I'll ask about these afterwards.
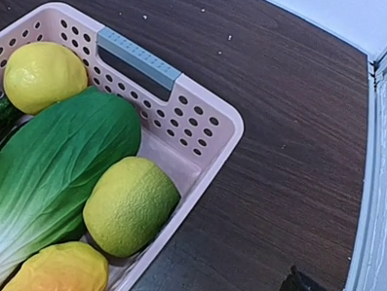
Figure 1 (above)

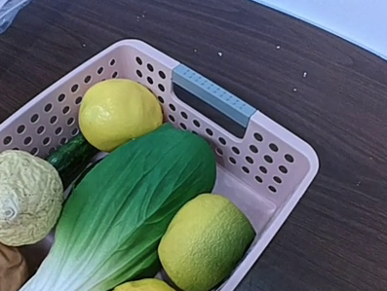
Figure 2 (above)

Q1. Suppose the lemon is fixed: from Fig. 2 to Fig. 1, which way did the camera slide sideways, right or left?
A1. right

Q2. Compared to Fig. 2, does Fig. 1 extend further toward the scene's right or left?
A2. right

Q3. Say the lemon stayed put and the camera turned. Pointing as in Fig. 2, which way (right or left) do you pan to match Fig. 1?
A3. right

